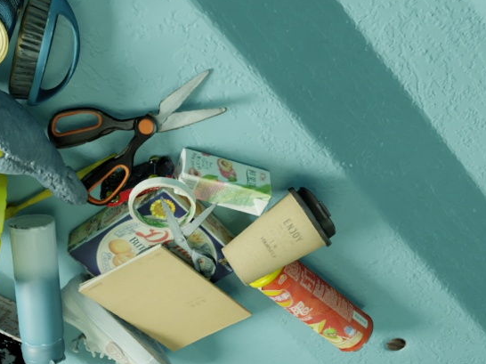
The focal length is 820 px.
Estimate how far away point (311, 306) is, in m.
1.155
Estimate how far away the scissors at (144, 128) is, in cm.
101.6
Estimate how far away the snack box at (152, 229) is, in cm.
114.4
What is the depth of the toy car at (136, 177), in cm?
106.3
